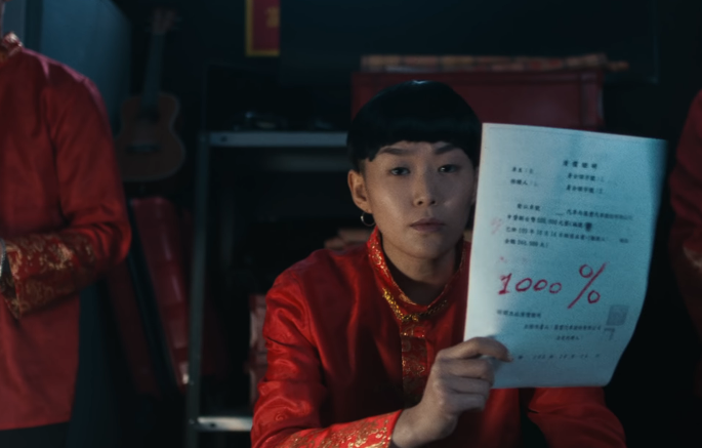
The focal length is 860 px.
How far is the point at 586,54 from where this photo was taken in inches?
88.6

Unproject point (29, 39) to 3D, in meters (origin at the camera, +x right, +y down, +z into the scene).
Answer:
(-0.77, -0.44, 2.09)

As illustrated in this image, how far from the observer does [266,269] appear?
2268 mm

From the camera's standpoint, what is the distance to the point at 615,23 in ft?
7.73

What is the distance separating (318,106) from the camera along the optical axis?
2684 millimetres

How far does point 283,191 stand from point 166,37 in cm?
64

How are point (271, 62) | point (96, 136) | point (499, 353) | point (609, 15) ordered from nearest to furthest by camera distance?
point (499, 353), point (96, 136), point (609, 15), point (271, 62)

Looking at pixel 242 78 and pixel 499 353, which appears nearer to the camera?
pixel 499 353

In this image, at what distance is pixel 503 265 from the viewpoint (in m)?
0.77

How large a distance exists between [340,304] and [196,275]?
39.9 inches

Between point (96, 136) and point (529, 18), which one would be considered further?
point (529, 18)

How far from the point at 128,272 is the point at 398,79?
90 centimetres

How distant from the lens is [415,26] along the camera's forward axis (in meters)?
2.46

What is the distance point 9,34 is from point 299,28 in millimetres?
831

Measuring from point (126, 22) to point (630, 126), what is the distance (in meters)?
1.62

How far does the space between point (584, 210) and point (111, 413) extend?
1.94m

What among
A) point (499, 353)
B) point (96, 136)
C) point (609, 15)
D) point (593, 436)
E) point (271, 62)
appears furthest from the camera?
point (271, 62)

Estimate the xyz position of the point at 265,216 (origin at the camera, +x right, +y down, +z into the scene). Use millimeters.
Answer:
(-268, -23, 2745)

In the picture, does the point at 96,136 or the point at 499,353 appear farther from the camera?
the point at 96,136

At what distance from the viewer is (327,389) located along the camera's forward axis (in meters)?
1.24

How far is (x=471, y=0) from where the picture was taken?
8.02ft

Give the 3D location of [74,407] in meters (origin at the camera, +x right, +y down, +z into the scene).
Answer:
(-0.68, 0.45, 2.16)

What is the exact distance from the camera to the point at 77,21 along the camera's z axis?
7.65ft
